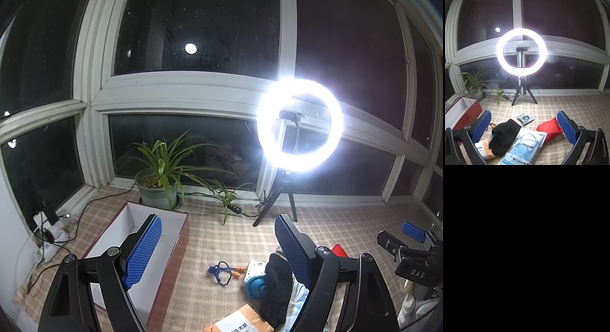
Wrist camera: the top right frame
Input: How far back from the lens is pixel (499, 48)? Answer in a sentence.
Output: Relative to the camera, pixel (499, 48) sits at a depth of 36.9 centimetres.
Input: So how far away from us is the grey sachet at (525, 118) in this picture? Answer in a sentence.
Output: The distance from the camera to the grey sachet at (525, 118) is 41.0 centimetres.
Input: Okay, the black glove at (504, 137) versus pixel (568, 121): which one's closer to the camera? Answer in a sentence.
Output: From the camera's viewpoint, the closer of the black glove at (504, 137) and pixel (568, 121) is pixel (568, 121).
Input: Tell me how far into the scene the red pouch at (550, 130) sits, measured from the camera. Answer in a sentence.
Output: The photo places the red pouch at (550, 130) at a depth of 29.1 centimetres.
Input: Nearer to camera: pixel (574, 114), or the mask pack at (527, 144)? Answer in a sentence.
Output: Of pixel (574, 114) and the mask pack at (527, 144), nearest the camera position is the mask pack at (527, 144).
